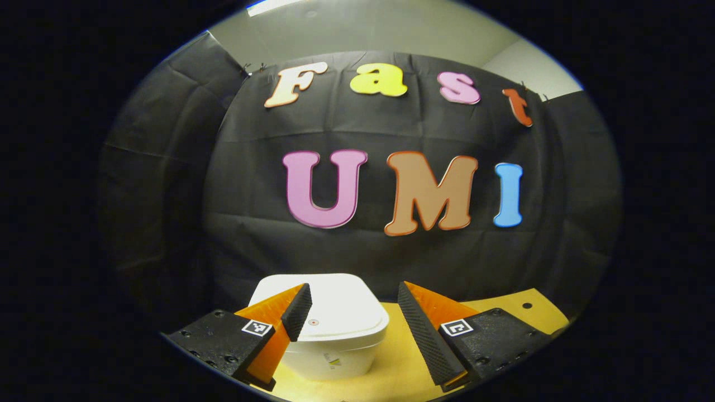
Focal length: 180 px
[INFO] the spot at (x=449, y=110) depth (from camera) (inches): 20
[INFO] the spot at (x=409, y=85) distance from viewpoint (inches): 21
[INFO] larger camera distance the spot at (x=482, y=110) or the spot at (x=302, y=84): spot at (x=302, y=84)
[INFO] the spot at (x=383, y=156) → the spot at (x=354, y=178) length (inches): 5
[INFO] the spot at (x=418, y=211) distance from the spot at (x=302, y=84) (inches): 31
